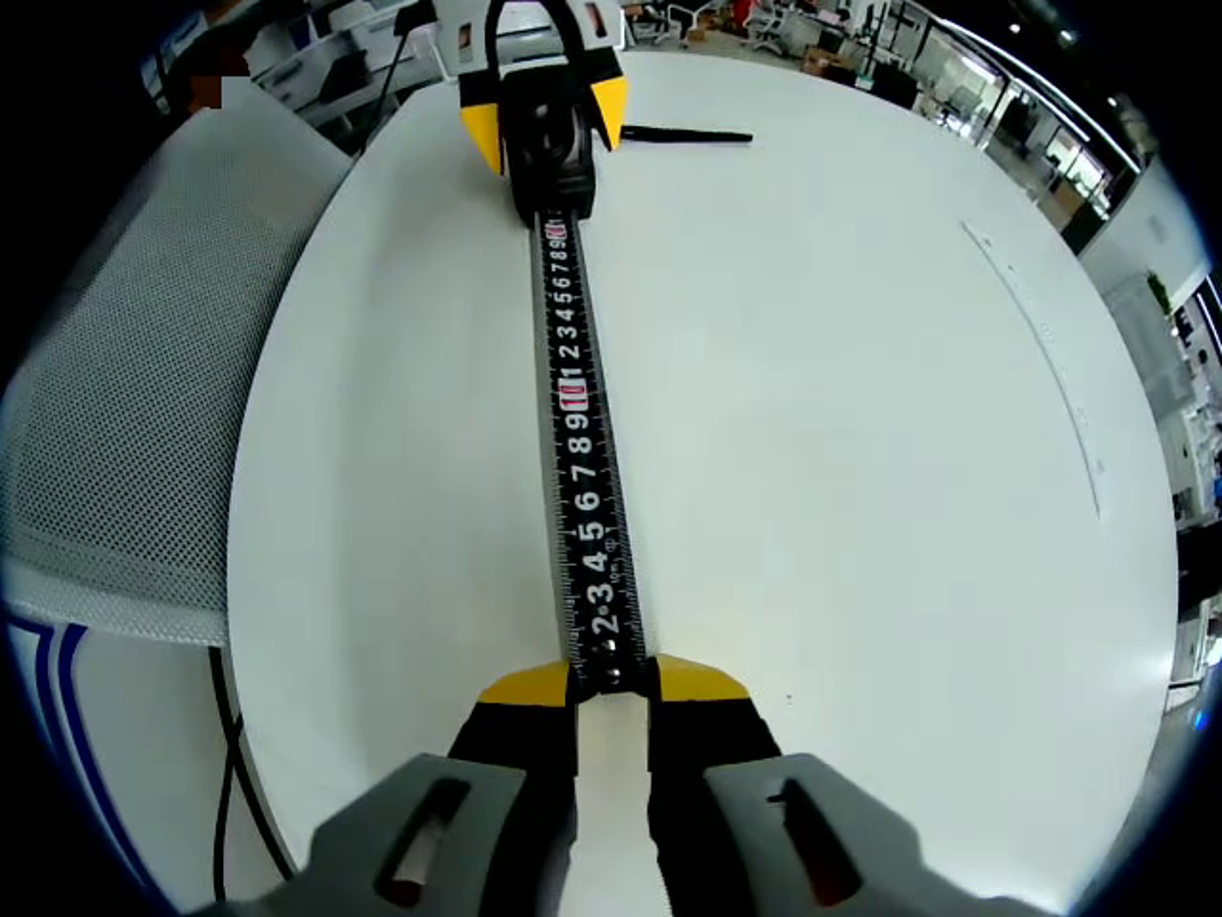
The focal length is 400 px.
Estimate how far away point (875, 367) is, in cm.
16.0
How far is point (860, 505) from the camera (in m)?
0.140
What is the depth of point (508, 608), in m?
0.131
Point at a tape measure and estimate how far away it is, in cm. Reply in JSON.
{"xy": [592, 549], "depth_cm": 12.7}
